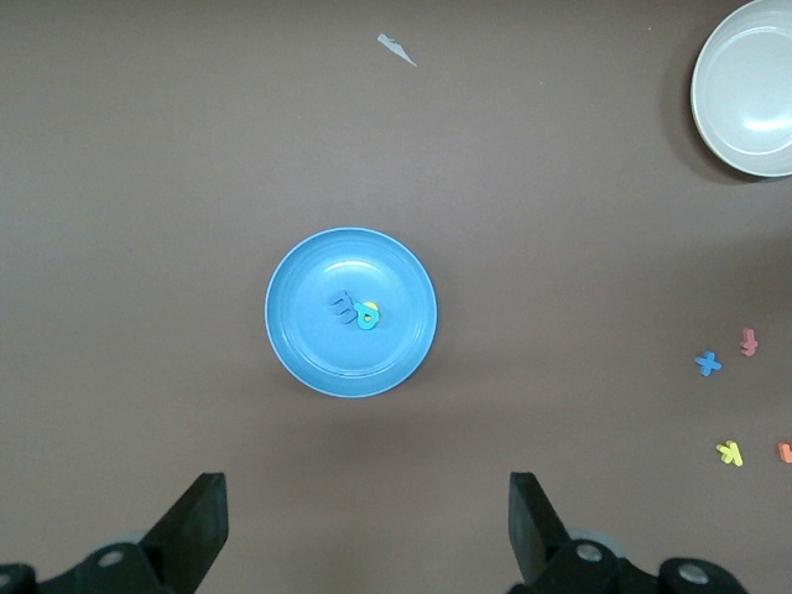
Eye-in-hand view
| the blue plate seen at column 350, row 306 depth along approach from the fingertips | 40.6 cm. |
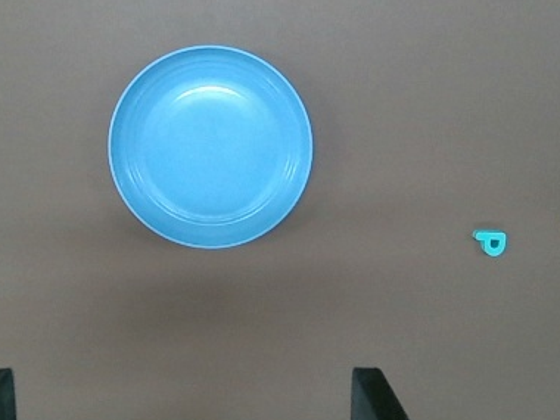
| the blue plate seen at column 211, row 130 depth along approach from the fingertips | 40.9 cm. |
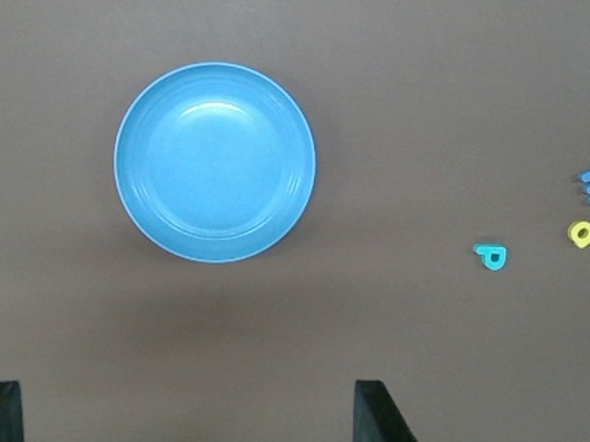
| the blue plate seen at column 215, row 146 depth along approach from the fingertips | 40.9 cm. |
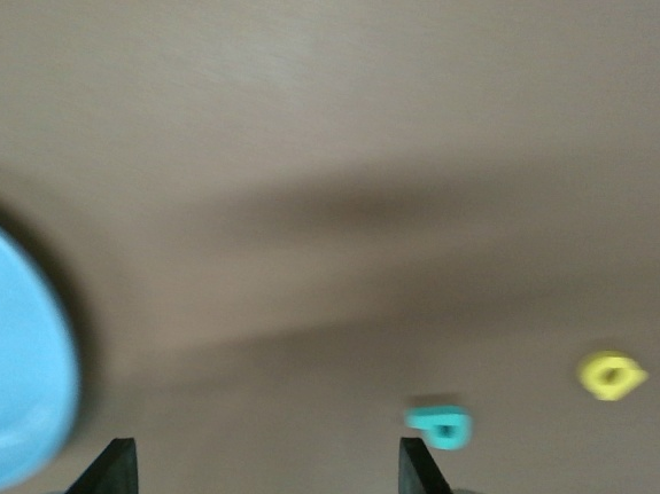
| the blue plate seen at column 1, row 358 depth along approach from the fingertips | 9.2 cm. |
